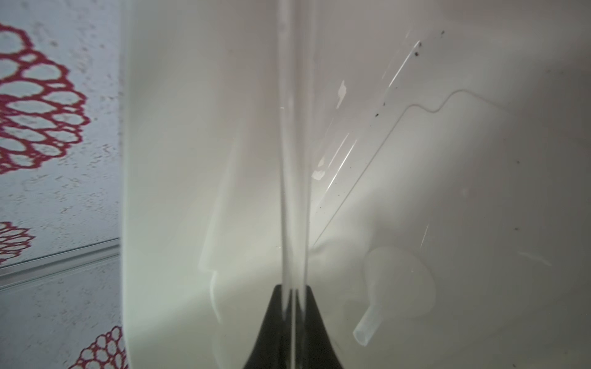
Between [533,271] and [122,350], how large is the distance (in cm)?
65.4

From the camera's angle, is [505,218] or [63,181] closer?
[505,218]

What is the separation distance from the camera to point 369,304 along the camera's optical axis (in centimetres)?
20.8

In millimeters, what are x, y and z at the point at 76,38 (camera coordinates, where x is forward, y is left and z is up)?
(186, 196, 120)

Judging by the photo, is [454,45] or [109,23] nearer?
[454,45]

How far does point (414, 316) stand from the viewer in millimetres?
180

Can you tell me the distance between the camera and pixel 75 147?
0.266 metres

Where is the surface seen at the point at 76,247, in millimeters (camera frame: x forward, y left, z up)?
(446, 470, -138)

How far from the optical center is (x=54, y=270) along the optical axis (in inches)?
16.64

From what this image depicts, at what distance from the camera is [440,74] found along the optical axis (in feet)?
0.488

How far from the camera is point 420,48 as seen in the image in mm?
154

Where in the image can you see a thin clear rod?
[294, 159]

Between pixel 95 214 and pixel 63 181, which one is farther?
pixel 95 214

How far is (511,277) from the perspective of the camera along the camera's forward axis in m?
0.137

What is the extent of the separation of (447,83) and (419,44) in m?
0.035

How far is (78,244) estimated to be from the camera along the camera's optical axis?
0.440m

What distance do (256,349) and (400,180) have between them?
160 mm

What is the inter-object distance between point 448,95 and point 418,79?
0.079ft
